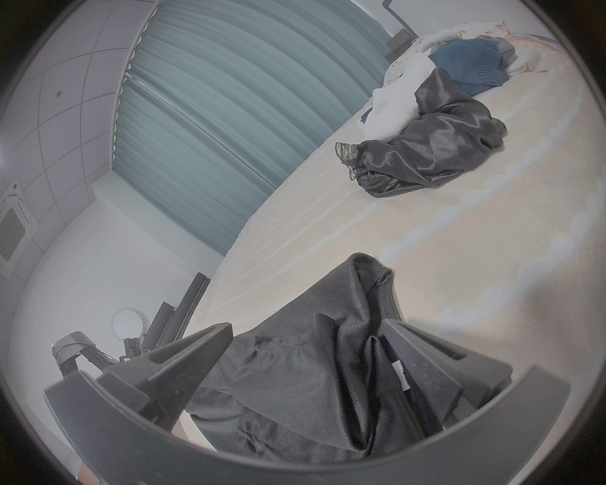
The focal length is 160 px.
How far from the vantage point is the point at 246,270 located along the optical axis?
20.06 inches

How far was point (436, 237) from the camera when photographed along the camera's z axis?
11.1 cm

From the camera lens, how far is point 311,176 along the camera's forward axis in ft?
2.025

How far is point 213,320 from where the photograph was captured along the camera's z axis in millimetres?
479

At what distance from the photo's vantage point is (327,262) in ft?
0.687

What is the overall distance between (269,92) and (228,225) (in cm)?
161.3

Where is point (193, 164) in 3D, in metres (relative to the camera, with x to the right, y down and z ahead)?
(-1.206, -0.868, 1.492)

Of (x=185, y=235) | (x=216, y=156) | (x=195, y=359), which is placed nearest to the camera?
(x=195, y=359)

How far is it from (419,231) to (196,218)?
8.269 ft

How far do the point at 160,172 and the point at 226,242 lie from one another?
1337 millimetres

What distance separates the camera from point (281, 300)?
0.239 meters

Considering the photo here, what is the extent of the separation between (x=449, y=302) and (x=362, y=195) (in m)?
0.192

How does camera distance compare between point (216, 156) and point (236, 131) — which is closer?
point (236, 131)

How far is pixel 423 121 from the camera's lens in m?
0.127

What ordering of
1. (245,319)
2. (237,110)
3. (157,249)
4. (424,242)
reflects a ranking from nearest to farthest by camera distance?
1. (424,242)
2. (245,319)
3. (237,110)
4. (157,249)

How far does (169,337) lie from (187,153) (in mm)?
2112

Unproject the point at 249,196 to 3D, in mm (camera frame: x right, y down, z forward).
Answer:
(-589, -516, 1729)

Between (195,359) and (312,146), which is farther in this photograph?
(312,146)

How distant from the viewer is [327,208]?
1.001 ft

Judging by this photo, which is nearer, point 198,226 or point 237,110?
point 237,110

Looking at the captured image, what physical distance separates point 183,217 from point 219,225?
1.957 feet

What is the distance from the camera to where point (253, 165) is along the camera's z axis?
1484mm

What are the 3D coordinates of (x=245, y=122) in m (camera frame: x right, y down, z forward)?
(-0.501, -1.061, 1.196)
